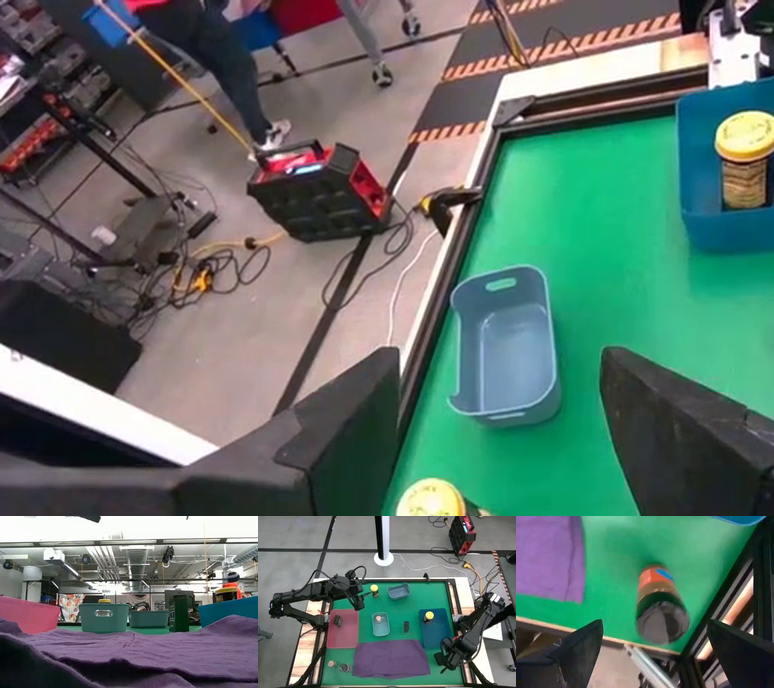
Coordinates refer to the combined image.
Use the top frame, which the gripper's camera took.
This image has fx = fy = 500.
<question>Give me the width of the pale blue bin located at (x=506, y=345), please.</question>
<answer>99 mm.</answer>
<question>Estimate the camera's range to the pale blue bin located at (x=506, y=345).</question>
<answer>529 mm.</answer>
